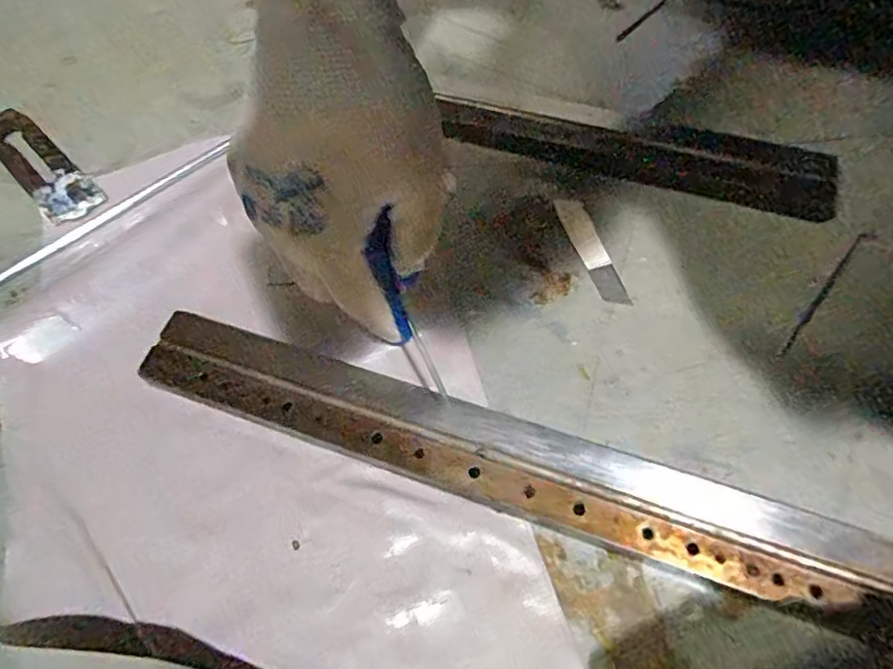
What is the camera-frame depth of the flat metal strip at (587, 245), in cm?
42.9
